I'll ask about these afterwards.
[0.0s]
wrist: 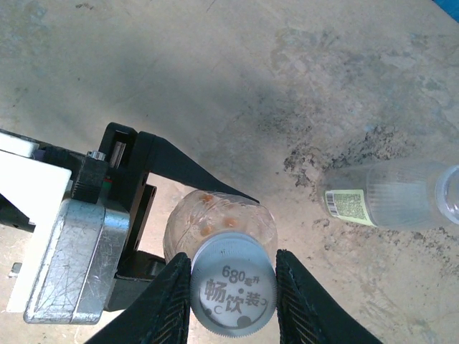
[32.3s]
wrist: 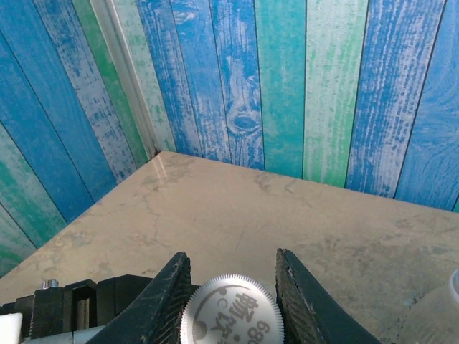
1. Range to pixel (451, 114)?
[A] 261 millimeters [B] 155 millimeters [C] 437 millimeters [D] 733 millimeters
C
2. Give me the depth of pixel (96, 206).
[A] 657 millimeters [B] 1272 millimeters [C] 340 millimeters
A
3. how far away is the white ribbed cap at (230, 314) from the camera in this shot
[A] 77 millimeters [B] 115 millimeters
A
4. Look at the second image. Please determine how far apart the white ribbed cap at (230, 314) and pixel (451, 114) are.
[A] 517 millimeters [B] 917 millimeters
A
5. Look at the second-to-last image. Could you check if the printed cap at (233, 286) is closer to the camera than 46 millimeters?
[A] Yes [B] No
B
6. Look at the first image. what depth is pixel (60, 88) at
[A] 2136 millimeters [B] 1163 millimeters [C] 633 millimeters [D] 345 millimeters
D
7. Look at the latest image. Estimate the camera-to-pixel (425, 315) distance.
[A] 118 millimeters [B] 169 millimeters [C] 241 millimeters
C
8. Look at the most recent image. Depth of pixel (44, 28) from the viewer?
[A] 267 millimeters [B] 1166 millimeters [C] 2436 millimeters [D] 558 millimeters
D
